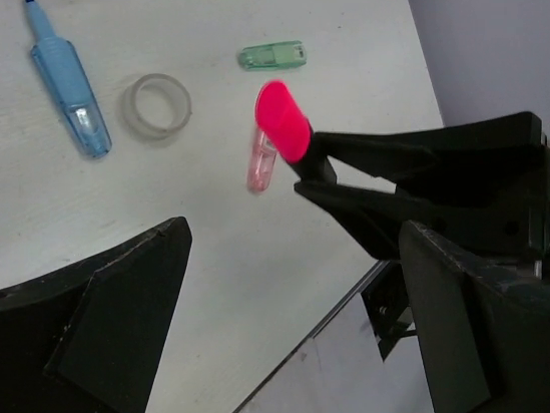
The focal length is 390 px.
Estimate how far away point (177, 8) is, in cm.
34.8
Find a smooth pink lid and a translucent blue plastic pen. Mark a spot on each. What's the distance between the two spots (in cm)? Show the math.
Smooth pink lid: pixel (282, 119), depth ≈ 16.8 cm
Translucent blue plastic pen: pixel (55, 56), depth ≈ 26.9 cm
Difference across the image ≈ 17.4 cm
Depth difference = 26.9 - 16.8 = 10.1 cm
Total distance = sqrt(difference across the image^2 + depth difference^2) = sqrt(17.4^2 + 10.1^2) = 20.1 cm
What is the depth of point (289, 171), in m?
0.429
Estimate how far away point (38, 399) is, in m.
0.071
